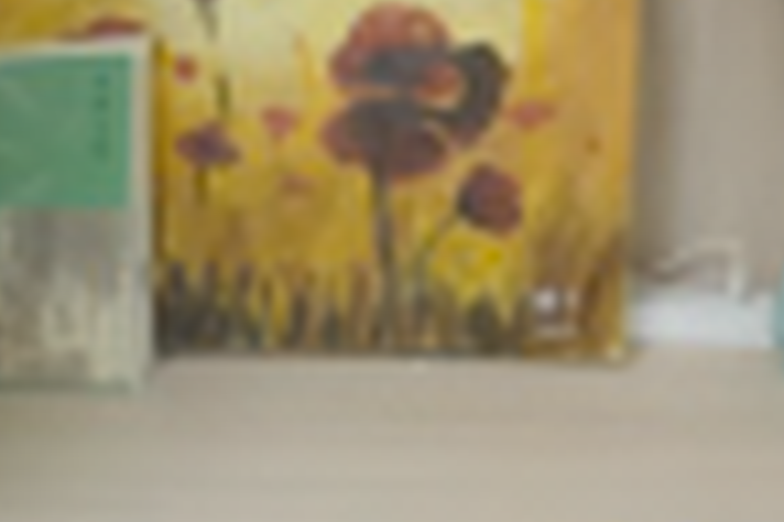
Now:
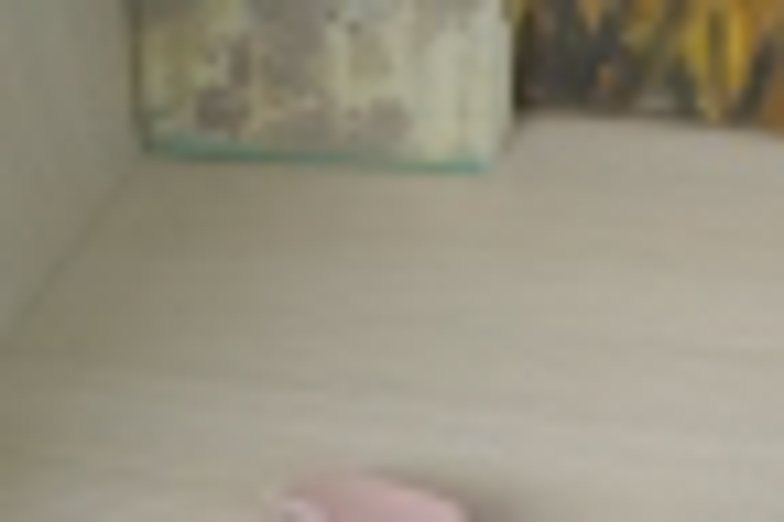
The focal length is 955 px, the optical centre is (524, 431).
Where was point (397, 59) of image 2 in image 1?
[80, 324]
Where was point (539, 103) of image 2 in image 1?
[171, 347]
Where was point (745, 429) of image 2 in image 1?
[235, 515]
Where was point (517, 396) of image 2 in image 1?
[120, 505]
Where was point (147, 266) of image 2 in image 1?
out of view
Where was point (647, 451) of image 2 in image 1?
out of view
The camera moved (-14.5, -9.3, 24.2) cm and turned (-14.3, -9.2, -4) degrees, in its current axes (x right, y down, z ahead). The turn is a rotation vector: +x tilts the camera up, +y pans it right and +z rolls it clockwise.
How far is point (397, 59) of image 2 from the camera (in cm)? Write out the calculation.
In image 1: (80, 324)
Lens distortion: too large to triangulate
Estimated depth ≈ 36.4 cm
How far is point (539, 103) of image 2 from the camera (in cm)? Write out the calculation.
In image 1: (171, 347)
Lens distortion: too large to triangulate
Estimated depth ≈ 41.3 cm
